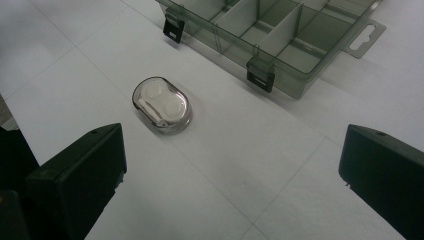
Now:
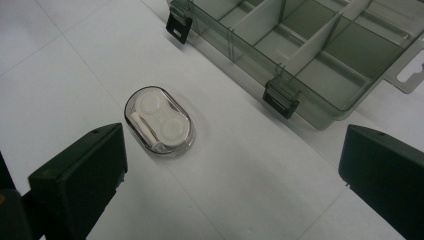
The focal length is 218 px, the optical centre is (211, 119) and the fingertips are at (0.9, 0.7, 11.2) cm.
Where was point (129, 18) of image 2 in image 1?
[131, 28]
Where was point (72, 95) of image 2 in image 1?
[86, 93]
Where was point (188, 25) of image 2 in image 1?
[181, 27]
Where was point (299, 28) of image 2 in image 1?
[273, 21]
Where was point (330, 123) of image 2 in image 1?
[303, 89]
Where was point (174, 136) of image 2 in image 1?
[174, 113]
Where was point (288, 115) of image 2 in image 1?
[268, 89]
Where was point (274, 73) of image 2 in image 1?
[252, 53]
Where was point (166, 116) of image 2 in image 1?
[167, 99]
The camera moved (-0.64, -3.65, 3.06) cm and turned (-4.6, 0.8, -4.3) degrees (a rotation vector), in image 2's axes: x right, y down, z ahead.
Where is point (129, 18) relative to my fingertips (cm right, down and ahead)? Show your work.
Match in image 1: (131, 28)
Lens distortion: small
Without the rotation = (131, 28) rotated by (4.6, -0.8, 4.3) degrees = (132, 0)
Shift in y = 0 − 18 = -18 px
Pixels from centre = 0 − 119 = -119 px
Depth = (focal length × move down − pixels from centre × move ahead) ÷ shift = (218 × (-3.65) − (-119) × 3.06) ÷ (-18) = (-795.7 − (-364.14)) ÷ (-18) = -431.56 ÷ (-18) = 24.0 cm
Right of the camera = (x − centre x) × depth ÷ focal length = (129 − 211) × 24.0 ÷ 218 = -9.0 cm
Down from the camera = (y − centre y) × depth ÷ focal length = (18 − 119) × 24.0 ÷ 218 = -11.1 cm
From the fingertips = (right, down, depth) − fingertips = (-9.0, -11.1, 24.0) − (0.9, 0.7, 11.2) = (-9.9, -11.8, 12.8) cm
Is that point where the fingertips would close? no
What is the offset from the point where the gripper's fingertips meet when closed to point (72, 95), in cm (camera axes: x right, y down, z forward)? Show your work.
Match in image 1: (86, 93)
Lens distortion: small
Without the rotation = (86, 93) rotated by (4.6, -0.8, 4.3) degrees = (83, 65)
Shift in y = 65 − 95 = -30 px
Pixels from centre = 65 − 119 = -54 px
Depth = (focal length × move down − pixels from centre × move ahead) ÷ shift = (218 × (-3.65) − (-54) × 3.06) ÷ (-30) = (-795.7 − (-165.24)) ÷ (-30) = -630.46 ÷ (-30) = 21.0 cm
Right of the camera = (x − centre x) × depth ÷ focal length = (72 − 211) × 21.0 ÷ 218 = -13.4 cm
Down from the camera = (y − centre y) × depth ÷ focal length = (95 − 119) × 21.0 ÷ 218 = -2.3 cm
From the fingertips = (right, down, depth) − fingertips = (-13.4, -2.3, 21.0) − (0.9, 0.7, 11.2) = (-14.3, -3.0, 9.8) cm
Is that point where the fingertips would close? no
